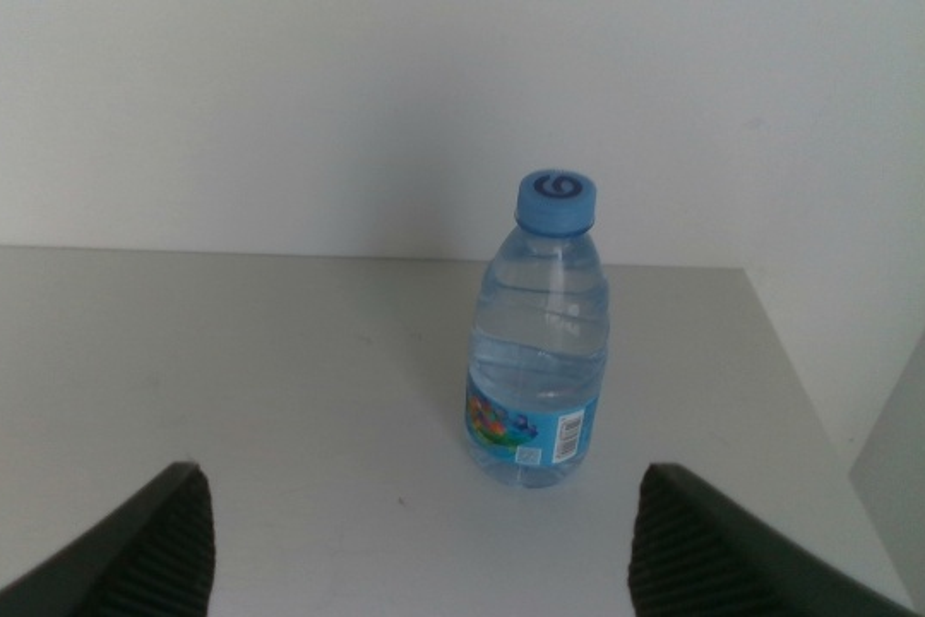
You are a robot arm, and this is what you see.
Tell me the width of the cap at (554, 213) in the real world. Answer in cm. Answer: 3.2 cm.
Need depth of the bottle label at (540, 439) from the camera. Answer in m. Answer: 0.374 m.
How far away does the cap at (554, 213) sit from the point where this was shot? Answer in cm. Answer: 33.0 cm.
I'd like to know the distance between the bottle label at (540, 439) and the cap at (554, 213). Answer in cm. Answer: 11.3 cm.
